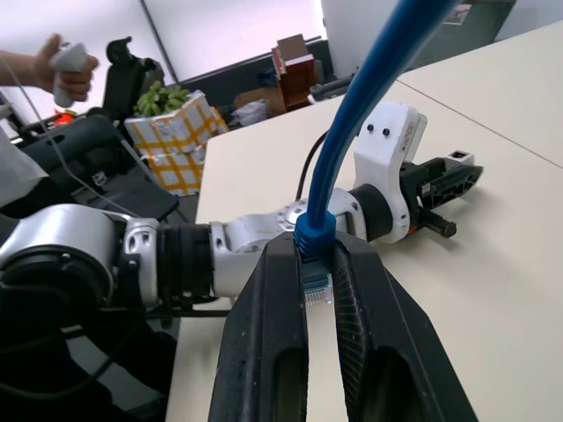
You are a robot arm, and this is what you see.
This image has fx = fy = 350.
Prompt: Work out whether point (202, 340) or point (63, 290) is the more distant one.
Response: point (202, 340)

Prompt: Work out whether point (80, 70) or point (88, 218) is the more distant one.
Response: point (80, 70)

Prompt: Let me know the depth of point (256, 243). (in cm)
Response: 24.8

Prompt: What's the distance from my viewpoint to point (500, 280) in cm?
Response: 25.3

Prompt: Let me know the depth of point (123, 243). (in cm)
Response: 24.8

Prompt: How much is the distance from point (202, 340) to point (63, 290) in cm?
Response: 12.5

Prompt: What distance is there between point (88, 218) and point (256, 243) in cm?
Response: 11.9

